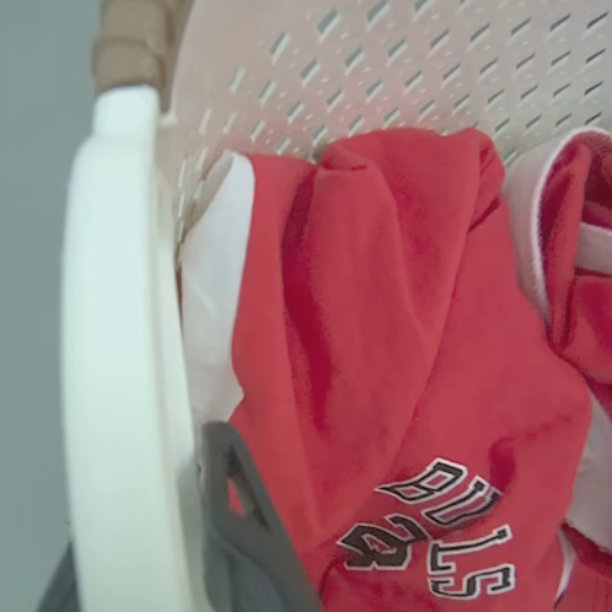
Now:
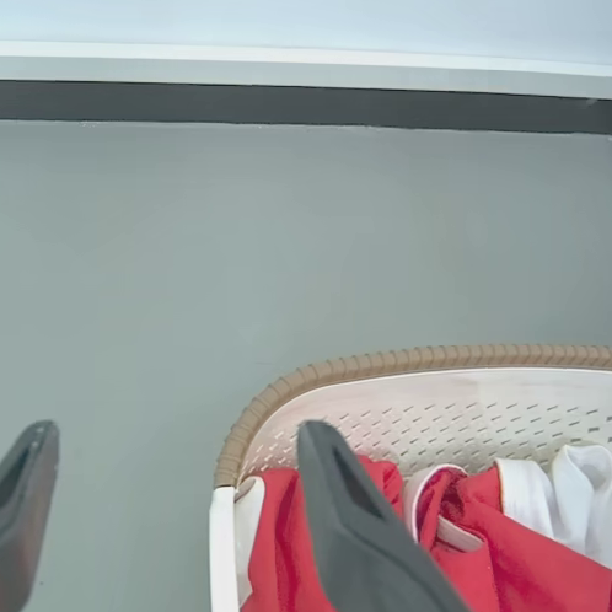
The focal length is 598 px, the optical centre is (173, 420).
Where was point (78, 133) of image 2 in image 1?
out of view
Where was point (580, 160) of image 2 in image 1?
out of view
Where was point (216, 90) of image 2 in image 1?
out of view
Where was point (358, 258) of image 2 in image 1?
out of view
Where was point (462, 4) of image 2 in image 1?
out of view
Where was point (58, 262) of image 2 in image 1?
out of view
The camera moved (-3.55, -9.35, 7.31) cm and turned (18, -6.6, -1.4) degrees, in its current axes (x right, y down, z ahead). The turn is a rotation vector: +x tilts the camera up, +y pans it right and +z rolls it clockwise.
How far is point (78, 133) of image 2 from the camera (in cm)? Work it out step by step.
Same point in image 1: out of view, so can't triangulate
Depth: about 48.6 cm
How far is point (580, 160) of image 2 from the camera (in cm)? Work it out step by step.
Same point in image 1: out of view, so can't triangulate
Depth: about 53.3 cm
